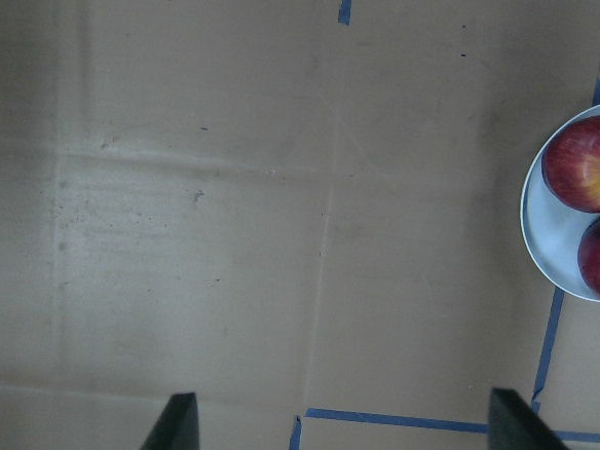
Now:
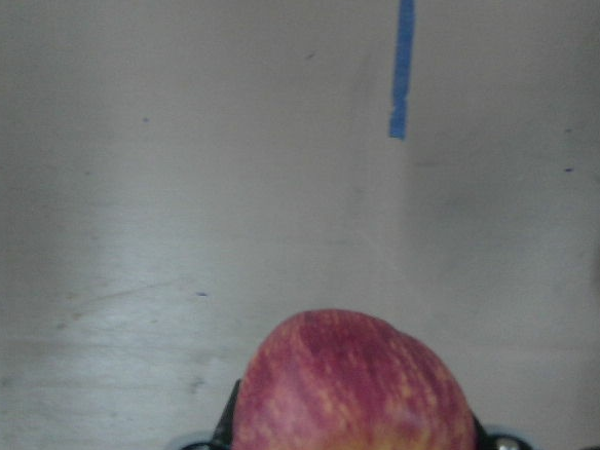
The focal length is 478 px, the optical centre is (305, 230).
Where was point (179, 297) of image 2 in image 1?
[187, 130]
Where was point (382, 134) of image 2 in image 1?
[333, 19]
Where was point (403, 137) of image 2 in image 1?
[348, 23]
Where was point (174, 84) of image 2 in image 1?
out of view
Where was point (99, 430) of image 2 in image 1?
[127, 224]
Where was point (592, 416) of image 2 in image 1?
[472, 235]
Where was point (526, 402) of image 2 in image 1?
[426, 221]
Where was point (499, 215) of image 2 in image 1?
[414, 84]
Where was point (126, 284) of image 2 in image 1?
[151, 118]
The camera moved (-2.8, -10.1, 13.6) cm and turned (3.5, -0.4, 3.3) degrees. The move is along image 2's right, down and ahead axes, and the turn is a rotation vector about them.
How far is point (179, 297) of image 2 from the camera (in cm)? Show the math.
Match in image 1: (187, 130)
Lens distortion: small
Without the rotation = (187, 130) rotated by (-3.5, 0.4, -3.3) degrees = (187, 167)
Disparity in y = 167 - 297 = -130 px
Pixels from centre = 167 - 230 = -63 px
Depth = (focal length × move down - pixels from centre × move ahead) / disparity = (478 × (-10.1) - (-63) × 13.6) / (-130) = (-4827.8 - (-856.8)) / (-130) = -3971 / (-130) = 30.5 cm
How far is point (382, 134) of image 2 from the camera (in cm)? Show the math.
Match in image 1: (333, 19)
Lens distortion: small
Without the rotation = (333, 19) rotated by (-3.5, 0.4, -3.3) degrees = (325, 52)
Disparity in y = 52 - 134 = -82 px
Pixels from centre = 52 - 230 = -178 px
Depth = (focal length × move down - pixels from centre × move ahead) / disparity = (478 × (-10.1) - (-178) × 13.6) / (-82) = (-4827.8 - (-2420.8)) / (-82) = -2407 / (-82) = 29.4 cm
